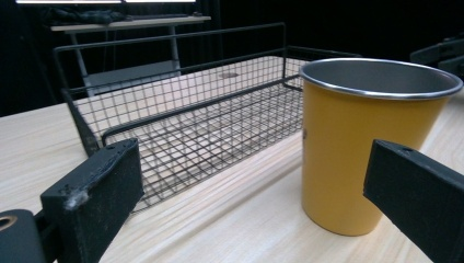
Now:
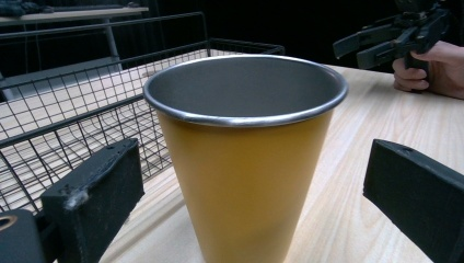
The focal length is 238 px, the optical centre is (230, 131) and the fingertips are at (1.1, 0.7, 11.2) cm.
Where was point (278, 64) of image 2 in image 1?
[388, 66]
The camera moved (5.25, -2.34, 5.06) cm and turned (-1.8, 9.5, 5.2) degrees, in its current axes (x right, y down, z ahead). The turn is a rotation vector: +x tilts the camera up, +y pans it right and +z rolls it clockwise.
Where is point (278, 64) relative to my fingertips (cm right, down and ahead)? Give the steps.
Same point in image 1: (388, 66)
Lens distortion: small
Without the rotation = (388, 66) rotated by (1.8, -9.5, -5.2) degrees = (331, 53)
Parallax in x = 331 - 278 = 53 px
Pixels from centre = 331 - 230 = 101 px
Depth = (focal length * move right - pixels from centre * move ahead) / parallax = (238 * 5.25 - 101 * 5.06) / 53 = (1249.5 - 511.06) / 53 = 738.44 / 53 = 13.9 cm
Right of the camera = (x - centre x) * depth / focal length = (278 - 230) * 13.9 / 238 = 2.8 cm
Down from the camera = (y - centre y) * depth / focal length = (64 - 131) * 13.9 / 238 = -3.9 cm
Offset = (right, down, depth) - fingertips = (2.8, -3.9, 13.9) - (1.1, 0.7, 11.2) = (1.7, -4.6, 2.7) cm
Between the fingers? no
